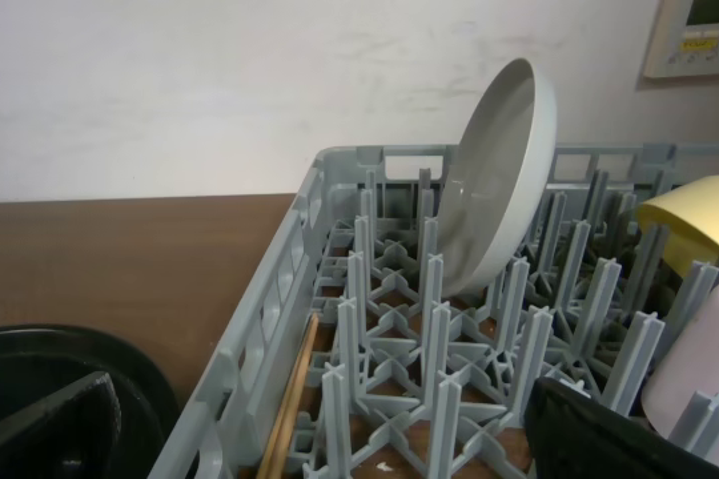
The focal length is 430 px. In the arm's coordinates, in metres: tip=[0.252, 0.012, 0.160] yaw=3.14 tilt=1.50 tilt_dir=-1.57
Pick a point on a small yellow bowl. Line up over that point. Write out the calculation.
Small yellow bowl: pixel (703, 206)
Where the gripper would land: below the picture
Offset right in the picture ≈ 0.242 m
Offset up in the picture ≈ 0.187 m
Picture right, in the arm's axes = (cos(yaw), sin(yaw)) = (cos(3.14), sin(3.14)) = (-1.000, 0.002)
Picture up, in the arm's axes = (-sin(yaw), cos(yaw)) = (-0.002, -1.000)
Move = offset right * picture right + offset up * picture up = 0.242 * (-1.000, 0.002) + 0.187 * (-0.002, -1.000) = (-0.242, -0.187) m
Goal = tip + move = (0.252, 0.012) + (-0.242, -0.187) = (0.010, -0.175) m
Length of the move = sqrt((-0.242)^2 + (-0.187)^2) = 0.306 m
Lined up to begin with (within 0.02 m)? 0.306 >= 0.02, so no
